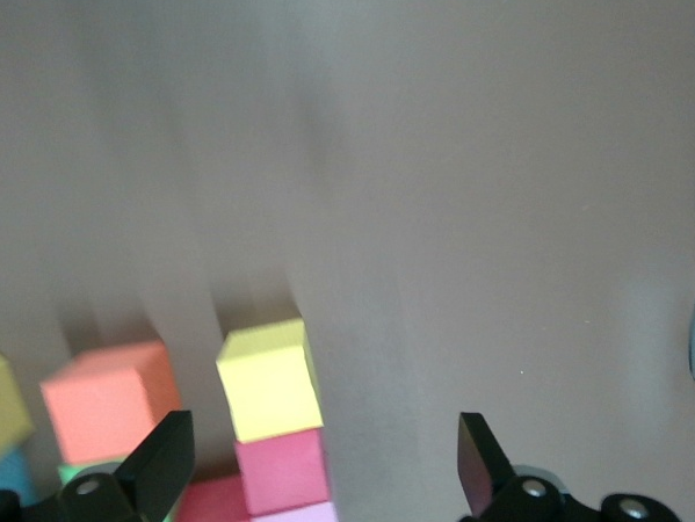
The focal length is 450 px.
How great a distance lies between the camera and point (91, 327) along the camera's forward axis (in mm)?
353

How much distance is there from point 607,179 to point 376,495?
0.34 meters

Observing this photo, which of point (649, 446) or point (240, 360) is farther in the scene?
point (649, 446)

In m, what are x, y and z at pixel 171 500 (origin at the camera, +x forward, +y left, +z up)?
(0.133, 0.053, -0.072)

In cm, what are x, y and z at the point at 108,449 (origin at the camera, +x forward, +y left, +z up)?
(30.7, 16.4, -12.9)

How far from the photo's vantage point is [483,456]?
11.9cm

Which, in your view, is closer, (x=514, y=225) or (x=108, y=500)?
(x=108, y=500)

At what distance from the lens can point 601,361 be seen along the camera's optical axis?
39.7 centimetres

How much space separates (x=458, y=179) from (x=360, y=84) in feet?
0.35

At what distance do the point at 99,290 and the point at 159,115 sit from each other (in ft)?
0.46

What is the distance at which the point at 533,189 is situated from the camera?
36.5cm

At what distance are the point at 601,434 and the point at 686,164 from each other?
0.824 feet

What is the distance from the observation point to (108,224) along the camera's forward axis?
0.34 meters

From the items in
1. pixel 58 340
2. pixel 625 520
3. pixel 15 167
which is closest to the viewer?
pixel 625 520

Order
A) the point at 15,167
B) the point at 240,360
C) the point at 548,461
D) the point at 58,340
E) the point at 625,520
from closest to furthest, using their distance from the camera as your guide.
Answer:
the point at 625,520 < the point at 240,360 < the point at 15,167 < the point at 58,340 < the point at 548,461

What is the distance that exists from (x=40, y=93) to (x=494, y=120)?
0.34 m

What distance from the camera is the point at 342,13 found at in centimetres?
33.0

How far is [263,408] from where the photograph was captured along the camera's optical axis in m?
0.30

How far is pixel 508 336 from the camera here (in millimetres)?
385

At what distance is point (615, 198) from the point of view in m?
0.37

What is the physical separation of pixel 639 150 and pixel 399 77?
210mm

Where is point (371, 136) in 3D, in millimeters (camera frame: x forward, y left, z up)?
(347, -19, 96)

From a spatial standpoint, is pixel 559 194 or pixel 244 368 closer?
pixel 244 368
